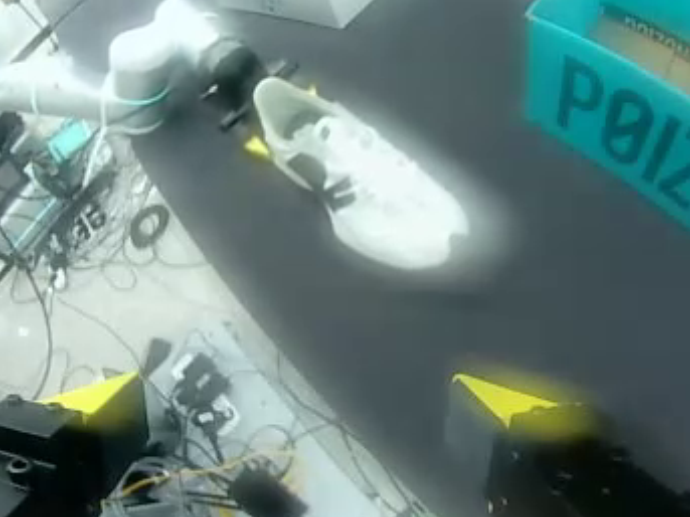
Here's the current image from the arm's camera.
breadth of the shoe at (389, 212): 9.7 centimeters
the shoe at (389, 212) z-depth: 40.5 centimeters
